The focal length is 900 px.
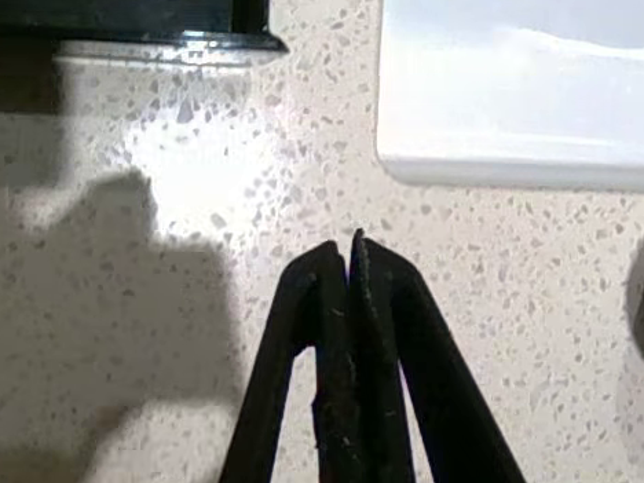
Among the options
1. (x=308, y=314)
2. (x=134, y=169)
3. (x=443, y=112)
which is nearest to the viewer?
(x=308, y=314)

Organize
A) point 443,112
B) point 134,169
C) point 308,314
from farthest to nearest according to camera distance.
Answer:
1. point 443,112
2. point 134,169
3. point 308,314

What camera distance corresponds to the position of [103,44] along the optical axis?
260 mm

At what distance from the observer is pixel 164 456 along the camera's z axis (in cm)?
32.4

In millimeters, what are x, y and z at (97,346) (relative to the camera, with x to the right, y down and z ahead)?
(-81, 38, 315)

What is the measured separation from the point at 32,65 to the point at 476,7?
25.8 cm

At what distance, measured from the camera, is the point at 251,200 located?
0.324m

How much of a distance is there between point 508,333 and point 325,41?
131 mm

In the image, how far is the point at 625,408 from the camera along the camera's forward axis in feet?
1.209

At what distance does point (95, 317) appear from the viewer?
31.4 cm

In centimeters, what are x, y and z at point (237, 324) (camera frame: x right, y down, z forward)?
(-3.2, 3.1, 32.7)

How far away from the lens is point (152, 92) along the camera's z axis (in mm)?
313

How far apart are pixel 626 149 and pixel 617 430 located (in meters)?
0.196

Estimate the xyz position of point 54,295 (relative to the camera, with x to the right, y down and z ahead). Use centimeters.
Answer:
(-9.4, 1.9, 31.0)

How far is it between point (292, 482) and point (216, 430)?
1.39 inches

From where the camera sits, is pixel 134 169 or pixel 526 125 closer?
pixel 134 169

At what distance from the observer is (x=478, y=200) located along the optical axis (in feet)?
1.132

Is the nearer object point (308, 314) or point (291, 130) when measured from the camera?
point (308, 314)

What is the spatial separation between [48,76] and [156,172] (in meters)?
0.048

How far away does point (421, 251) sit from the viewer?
0.342 meters

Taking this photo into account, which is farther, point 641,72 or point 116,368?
point 641,72

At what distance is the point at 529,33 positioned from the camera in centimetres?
49.1

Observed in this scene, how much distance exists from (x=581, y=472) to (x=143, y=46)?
0.792 ft
